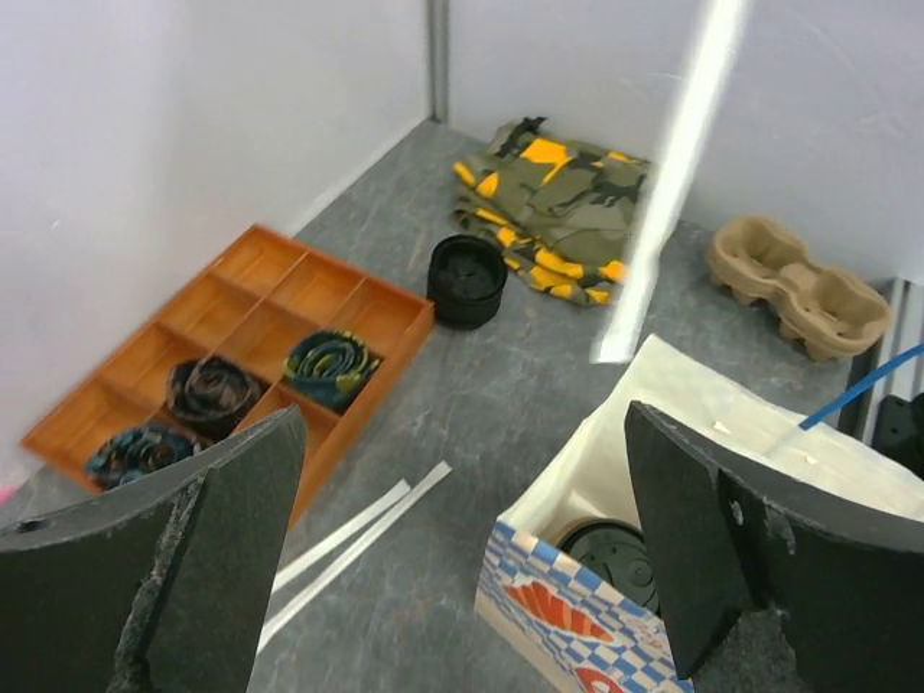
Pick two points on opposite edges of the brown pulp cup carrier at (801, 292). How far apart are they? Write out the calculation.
Actual size ~ 21.2 cm
Edge pixels: (719, 230), (871, 344)
Apparent size = sqrt((871 - 719)**2 + (344 - 230)**2) = 190 px
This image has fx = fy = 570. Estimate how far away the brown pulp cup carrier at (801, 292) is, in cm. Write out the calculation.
Distance = focal length * actual size / apparent size = 570 * 21.2 / 190 = 63.6 cm
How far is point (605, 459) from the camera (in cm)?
43.7
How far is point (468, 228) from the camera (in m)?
0.784
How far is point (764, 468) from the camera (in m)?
0.098
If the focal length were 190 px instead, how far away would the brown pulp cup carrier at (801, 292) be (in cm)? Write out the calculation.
Distance = focal length * actual size / apparent size = 190 * 21.2 / 190 = 21.2 cm
